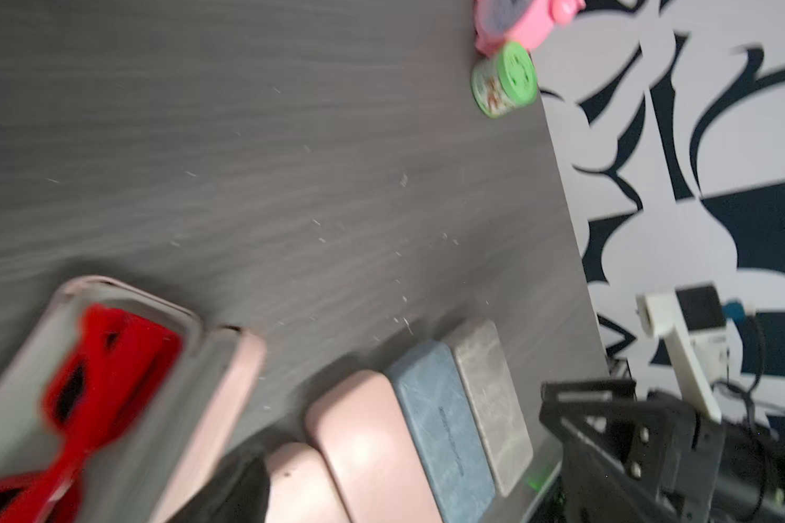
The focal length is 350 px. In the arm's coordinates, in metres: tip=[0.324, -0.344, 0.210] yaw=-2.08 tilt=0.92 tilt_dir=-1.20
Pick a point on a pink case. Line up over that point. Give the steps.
Pink case: pixel (354, 420)
Where the gripper would land: (229, 392)
Error right in the image ~ 0.080 m
Error up in the image ~ -0.022 m
Image right, in the arm's axes = (cos(yaw), sin(yaw)) = (cos(-2.08), sin(-2.08)) = (-0.487, -0.873)
Image up, in the arm's axes = (-sin(yaw), cos(yaw)) = (0.873, -0.487)
Move = error right * image right + error up * image up = 0.080 * (-0.487, -0.873) + (-0.022) * (0.873, -0.487) = (-0.058, -0.059) m
Target = tip + move = (0.324, -0.344) + (-0.058, -0.059) = (0.266, -0.403) m
Distance to move = sqrt((-0.058)**2 + (-0.059)**2) = 0.083 m
Lined up already (within 0.02 m)? 0.083 >= 0.02, so no
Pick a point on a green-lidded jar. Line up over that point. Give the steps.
Green-lidded jar: pixel (505, 85)
Where the gripper would land: (229, 392)
Error right in the image ~ 0.261 m
Error up in the image ~ 0.310 m
Image right, in the arm's axes = (cos(yaw), sin(yaw)) = (cos(-2.08), sin(-2.08)) = (-0.487, -0.873)
Image up, in the arm's axes = (-sin(yaw), cos(yaw)) = (0.873, -0.487)
Move = error right * image right + error up * image up = 0.261 * (-0.487, -0.873) + 0.310 * (0.873, -0.487) = (0.144, -0.379) m
Target = tip + move = (0.324, -0.344) + (0.144, -0.379) = (0.468, -0.723) m
Distance to move = sqrt(0.144**2 + (-0.379)**2) = 0.405 m
Lined up already (within 0.02 m)? 0.405 >= 0.02, so no
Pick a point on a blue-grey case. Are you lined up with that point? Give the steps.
Blue-grey case: pixel (424, 376)
Where the gripper would land: (229, 392)
Error right in the image ~ 0.146 m
Error up in the image ~ 0.004 m
Image right, in the arm's axes = (cos(yaw), sin(yaw)) = (cos(-2.08), sin(-2.08)) = (-0.487, -0.873)
Image up, in the arm's axes = (-sin(yaw), cos(yaw)) = (0.873, -0.487)
Move = error right * image right + error up * image up = 0.146 * (-0.487, -0.873) + 0.004 * (0.873, -0.487) = (-0.068, -0.129) m
Target = tip + move = (0.324, -0.344) + (-0.068, -0.129) = (0.256, -0.473) m
Distance to move = sqrt((-0.068)**2 + (-0.129)**2) = 0.146 m
Lined up (within 0.02 m)? 0.146 >= 0.02, so no
